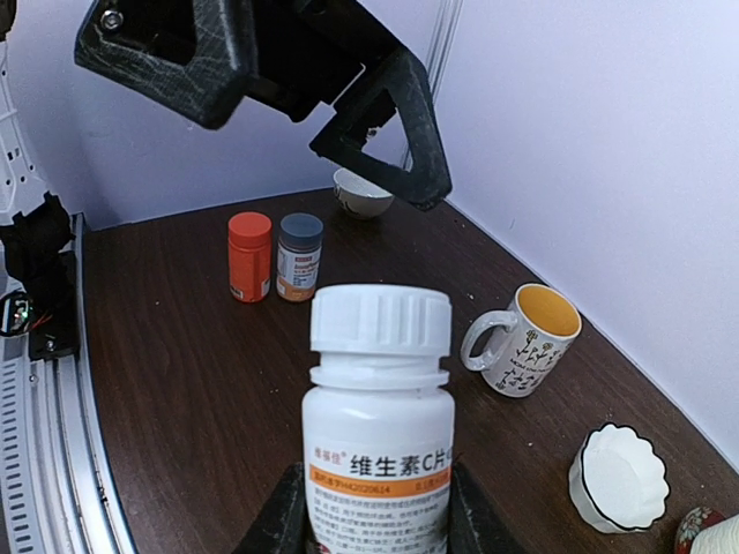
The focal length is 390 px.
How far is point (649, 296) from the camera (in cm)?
53.3
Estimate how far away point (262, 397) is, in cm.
39.0
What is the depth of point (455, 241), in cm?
71.1
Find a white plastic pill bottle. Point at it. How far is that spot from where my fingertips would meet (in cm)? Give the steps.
Where the fingertips would meet: pixel (381, 483), depth ≈ 9.2 cm
White plastic pill bottle: pixel (379, 462), depth ≈ 6.5 cm
Forward = object depth - fingertip depth = 6.5 - 9.2 = -2.7 cm
Right of the fingertips ≈ -0.1 cm
Down from the fingertips ≈ -2.1 cm
Straight-line distance = √(forward² + right² + down²) = √((-2.7)² + (-0.1)² + (-2.1)²) = 3.4 cm
